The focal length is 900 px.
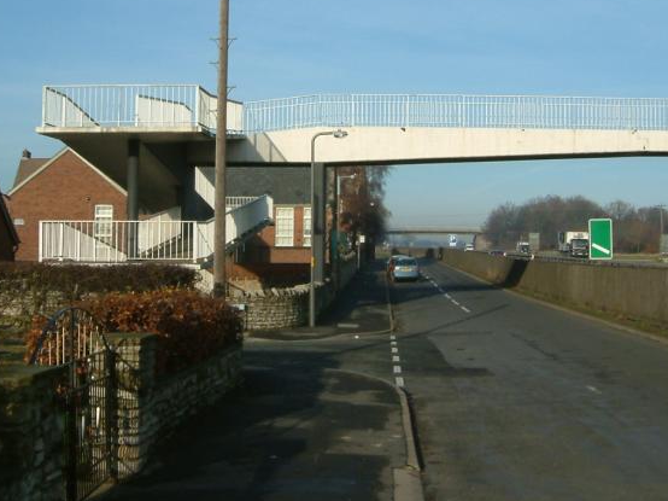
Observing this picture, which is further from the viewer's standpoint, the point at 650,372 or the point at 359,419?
the point at 650,372

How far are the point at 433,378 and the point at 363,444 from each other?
23.3 feet

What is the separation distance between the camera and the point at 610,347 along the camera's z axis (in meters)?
21.8

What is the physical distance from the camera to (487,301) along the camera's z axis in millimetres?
41462

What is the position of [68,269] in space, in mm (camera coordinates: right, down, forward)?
(-5661, 406, 19326)

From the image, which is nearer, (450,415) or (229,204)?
(450,415)

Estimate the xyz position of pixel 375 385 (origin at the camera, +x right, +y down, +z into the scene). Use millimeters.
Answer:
(713, 2306, 15436)

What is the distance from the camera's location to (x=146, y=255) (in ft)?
92.6

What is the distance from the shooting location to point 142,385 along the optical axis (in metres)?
8.94

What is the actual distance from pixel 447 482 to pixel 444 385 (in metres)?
7.38

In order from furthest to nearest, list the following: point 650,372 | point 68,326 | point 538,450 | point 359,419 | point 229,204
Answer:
point 229,204 → point 650,372 → point 359,419 → point 538,450 → point 68,326

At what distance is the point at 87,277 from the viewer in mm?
19241

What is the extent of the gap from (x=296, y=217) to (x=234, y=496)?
2183 inches

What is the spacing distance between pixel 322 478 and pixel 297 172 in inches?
2215

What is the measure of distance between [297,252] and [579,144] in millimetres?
30935

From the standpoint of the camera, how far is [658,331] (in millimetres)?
24969

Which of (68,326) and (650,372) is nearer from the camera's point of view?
(68,326)

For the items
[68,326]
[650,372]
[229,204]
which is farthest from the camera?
[229,204]

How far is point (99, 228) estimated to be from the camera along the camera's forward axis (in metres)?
29.3

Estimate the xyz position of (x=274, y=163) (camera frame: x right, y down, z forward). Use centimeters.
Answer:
(-216, -315, 3254)

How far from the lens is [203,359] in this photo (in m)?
12.0

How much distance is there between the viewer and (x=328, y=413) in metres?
12.5

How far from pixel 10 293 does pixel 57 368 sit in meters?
12.2
